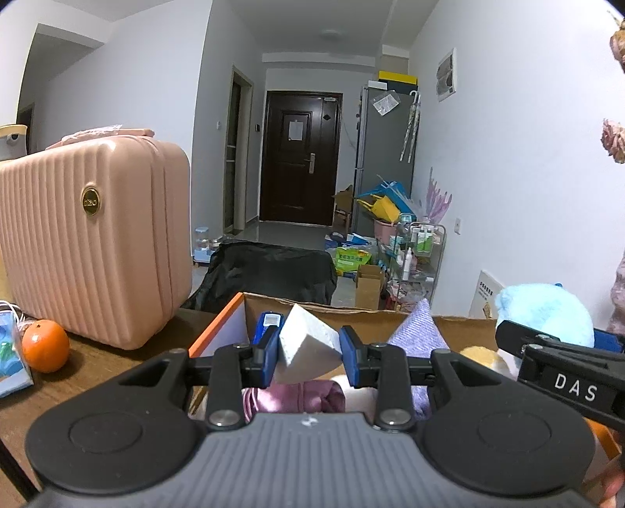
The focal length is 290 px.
1. For this photo, is the purple cloth at (418, 332) or the dark brown wooden table at (101, 363) closer to the camera?
(A) the purple cloth (B) the dark brown wooden table
A
2. How far apart are the ribbed pink suitcase at (93, 242) and the purple cloth at (418, 332) in real space, point to point?
(A) 0.82 m (B) 0.30 m (C) 0.18 m (D) 0.50 m
B
3. How far off is the white block at (308, 344) from whoever took this picture?
(A) 0.06 m (B) 0.27 m (C) 0.12 m
C
